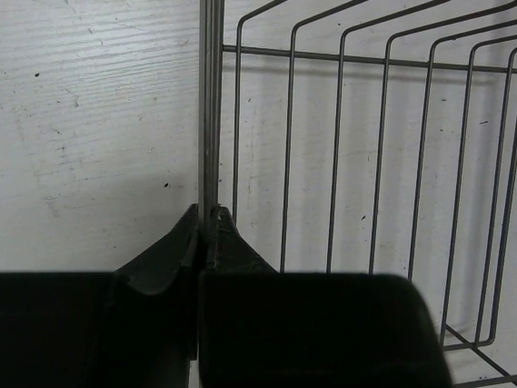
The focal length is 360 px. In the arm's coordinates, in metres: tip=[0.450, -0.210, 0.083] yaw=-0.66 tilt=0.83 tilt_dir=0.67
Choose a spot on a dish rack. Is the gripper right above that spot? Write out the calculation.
Dish rack: pixel (482, 323)
Spot straight below the gripper: (186, 193)
Offset right in the picture ≈ 0.233 m
Offset up in the picture ≈ -0.111 m
Picture right, in the arm's axes = (cos(yaw), sin(yaw)) = (cos(-0.66), sin(-0.66)) = (0.790, -0.613)
Picture up, in the arm's axes = (-sin(yaw), cos(yaw)) = (0.613, 0.790)
Move = offset right * picture right + offset up * picture up = 0.233 * (0.790, -0.613) + (-0.111) * (0.613, 0.790) = (0.116, -0.231) m
New position = tip + move = (0.450, -0.210) + (0.116, -0.231) = (0.566, -0.441) m
Distance to move = sqrt(0.116^2 + (-0.231)^2) = 0.258 m
Lined up (within 0.02 m)? 0.258 >= 0.02, so no
